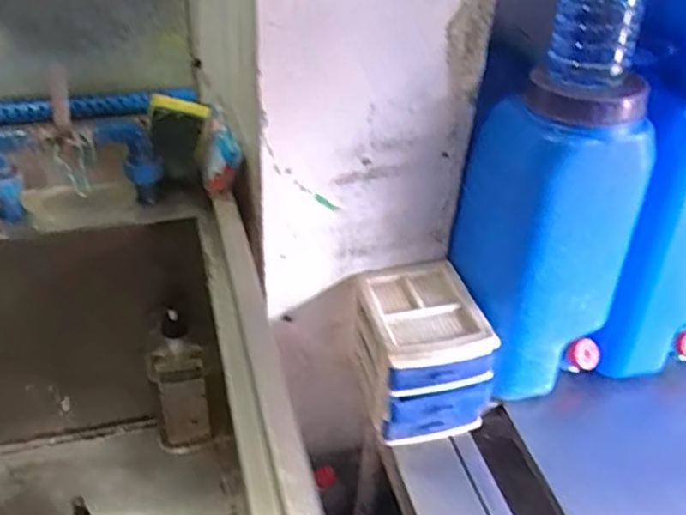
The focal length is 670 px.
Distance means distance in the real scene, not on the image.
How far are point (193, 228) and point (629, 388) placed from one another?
675 mm

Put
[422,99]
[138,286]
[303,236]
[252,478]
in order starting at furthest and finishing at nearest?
[138,286] > [303,236] > [422,99] > [252,478]

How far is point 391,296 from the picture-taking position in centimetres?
86.7

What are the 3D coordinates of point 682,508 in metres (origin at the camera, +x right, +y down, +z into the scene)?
(0.425, 0.313, 0.831)

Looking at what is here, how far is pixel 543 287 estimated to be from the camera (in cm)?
79.7

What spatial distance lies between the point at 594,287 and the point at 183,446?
657 mm

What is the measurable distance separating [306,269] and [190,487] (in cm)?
38.5

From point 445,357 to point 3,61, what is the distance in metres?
0.684

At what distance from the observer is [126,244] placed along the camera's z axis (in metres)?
0.891

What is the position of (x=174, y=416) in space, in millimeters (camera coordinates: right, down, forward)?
(-248, 234, 979)

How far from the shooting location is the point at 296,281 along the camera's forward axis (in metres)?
0.866

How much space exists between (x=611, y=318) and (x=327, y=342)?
0.391 meters

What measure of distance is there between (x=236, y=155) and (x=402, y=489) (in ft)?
1.504

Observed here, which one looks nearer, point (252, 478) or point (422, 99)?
point (252, 478)

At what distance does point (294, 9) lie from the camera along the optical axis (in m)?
0.640

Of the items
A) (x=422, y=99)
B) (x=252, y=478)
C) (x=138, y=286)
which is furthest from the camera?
(x=138, y=286)

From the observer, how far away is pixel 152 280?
3.090 ft

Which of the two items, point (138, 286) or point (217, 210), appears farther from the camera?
point (138, 286)

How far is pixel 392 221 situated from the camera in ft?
2.820

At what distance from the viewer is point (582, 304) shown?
0.836m

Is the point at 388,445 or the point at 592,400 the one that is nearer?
the point at 388,445

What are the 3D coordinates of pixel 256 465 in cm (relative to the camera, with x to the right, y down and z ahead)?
(-7.3, 17.5, 56.0)

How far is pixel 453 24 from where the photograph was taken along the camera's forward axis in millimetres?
706
